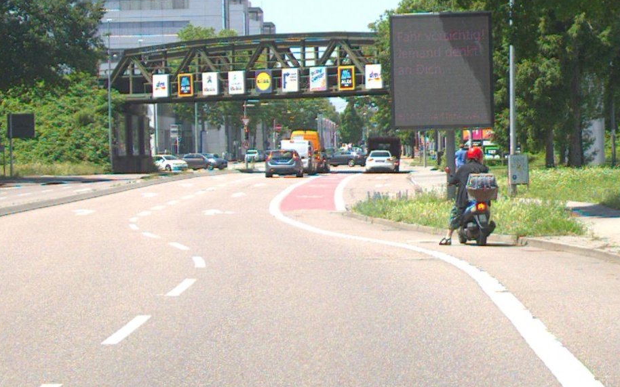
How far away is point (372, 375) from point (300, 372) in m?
0.54

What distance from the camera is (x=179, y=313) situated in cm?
2142

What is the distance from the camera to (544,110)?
79698 mm

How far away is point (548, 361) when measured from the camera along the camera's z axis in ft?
53.9

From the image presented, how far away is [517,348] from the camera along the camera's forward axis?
57.3ft

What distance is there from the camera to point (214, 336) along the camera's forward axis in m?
18.7

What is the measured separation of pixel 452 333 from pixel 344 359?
242cm

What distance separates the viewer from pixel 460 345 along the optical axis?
17.7 metres

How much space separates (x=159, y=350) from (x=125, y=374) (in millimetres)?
1822

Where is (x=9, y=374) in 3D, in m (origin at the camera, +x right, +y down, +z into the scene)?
(-2.02, 1.21, 15.72)

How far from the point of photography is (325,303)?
74.0 ft

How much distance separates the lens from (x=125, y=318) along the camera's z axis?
67.0 ft

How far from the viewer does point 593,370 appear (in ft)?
51.3

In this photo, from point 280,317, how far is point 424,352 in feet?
11.9

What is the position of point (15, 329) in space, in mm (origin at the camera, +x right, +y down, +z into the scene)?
(-2447, 1126, 19493)

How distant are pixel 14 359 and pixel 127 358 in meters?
0.80

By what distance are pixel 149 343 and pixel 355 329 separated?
2.11 m

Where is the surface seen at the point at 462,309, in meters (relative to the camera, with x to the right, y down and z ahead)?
(1.43, 1.07, 21.62)
